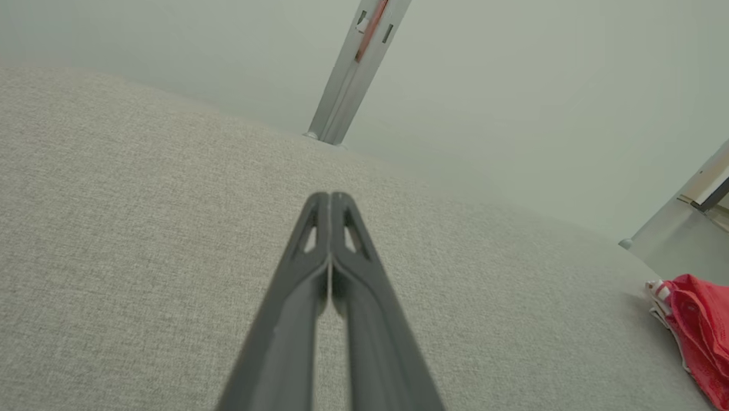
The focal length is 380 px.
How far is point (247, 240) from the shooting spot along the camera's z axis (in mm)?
271

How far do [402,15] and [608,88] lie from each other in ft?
1.654

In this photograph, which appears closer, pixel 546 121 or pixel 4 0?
pixel 4 0

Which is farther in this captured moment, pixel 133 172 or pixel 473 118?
pixel 473 118

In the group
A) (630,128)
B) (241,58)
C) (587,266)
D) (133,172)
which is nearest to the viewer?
(133,172)

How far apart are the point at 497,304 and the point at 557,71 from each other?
66.2 cm

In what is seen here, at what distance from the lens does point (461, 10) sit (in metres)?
0.707

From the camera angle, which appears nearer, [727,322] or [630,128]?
[727,322]

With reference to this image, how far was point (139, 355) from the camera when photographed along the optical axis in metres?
0.181

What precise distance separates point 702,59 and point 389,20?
0.720 metres

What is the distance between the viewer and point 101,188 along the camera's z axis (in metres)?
0.244

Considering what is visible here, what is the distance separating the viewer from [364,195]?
0.400m

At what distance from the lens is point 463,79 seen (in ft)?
2.597

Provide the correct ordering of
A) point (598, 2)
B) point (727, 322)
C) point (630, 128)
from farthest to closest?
point (630, 128) > point (598, 2) > point (727, 322)

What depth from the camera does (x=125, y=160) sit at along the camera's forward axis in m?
0.277

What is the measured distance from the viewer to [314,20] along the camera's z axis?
673 mm

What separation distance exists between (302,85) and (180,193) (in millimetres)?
522

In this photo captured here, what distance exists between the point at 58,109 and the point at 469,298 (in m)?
0.392

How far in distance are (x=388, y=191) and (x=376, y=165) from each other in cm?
7.0

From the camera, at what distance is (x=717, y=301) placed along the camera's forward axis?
444mm

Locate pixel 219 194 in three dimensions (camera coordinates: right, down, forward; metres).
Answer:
(-0.117, -0.009, 0.294)

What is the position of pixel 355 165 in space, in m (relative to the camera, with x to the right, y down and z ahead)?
(-0.011, -0.049, 0.458)

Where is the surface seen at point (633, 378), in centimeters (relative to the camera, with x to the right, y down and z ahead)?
(24.0, 15.5, 36.6)
